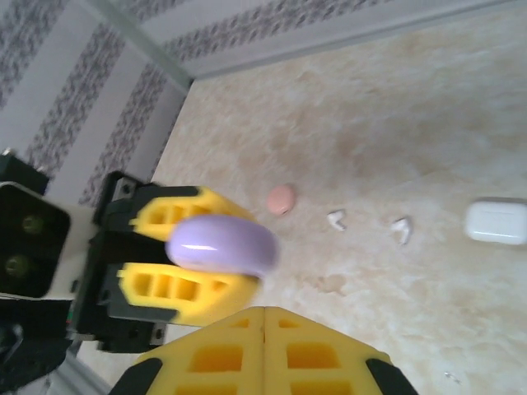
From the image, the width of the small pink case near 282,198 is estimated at 4.8 cm.
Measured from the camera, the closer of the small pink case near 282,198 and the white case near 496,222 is the white case.
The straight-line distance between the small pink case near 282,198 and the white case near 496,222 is 27.8 cm.
